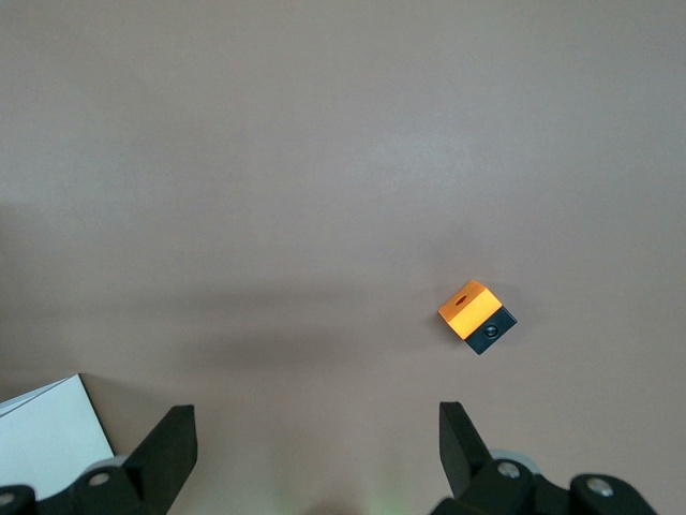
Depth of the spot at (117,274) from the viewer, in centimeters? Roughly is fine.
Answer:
65 cm
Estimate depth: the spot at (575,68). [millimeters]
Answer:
589 mm
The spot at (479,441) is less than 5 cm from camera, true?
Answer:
No
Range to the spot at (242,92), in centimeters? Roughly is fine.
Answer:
61 cm
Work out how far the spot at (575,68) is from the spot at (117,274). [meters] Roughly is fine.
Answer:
0.75 m
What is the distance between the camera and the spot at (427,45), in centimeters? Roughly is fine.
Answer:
59 cm
